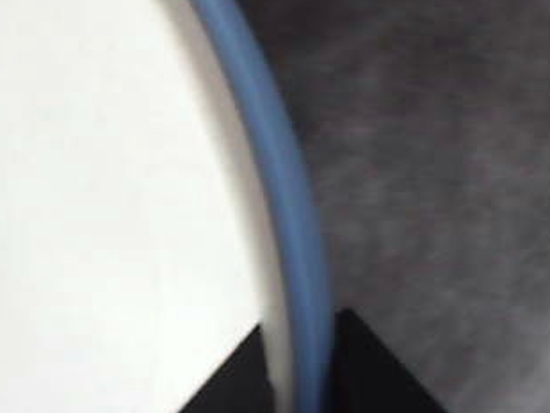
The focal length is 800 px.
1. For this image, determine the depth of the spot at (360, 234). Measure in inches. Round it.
About 7 in
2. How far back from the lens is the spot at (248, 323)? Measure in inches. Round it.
About 6 in
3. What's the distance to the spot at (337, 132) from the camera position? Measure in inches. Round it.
About 7 in
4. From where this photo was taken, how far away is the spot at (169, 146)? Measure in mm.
About 146 mm
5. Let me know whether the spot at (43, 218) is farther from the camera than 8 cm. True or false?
True
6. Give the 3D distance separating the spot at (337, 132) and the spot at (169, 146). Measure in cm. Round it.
About 4 cm
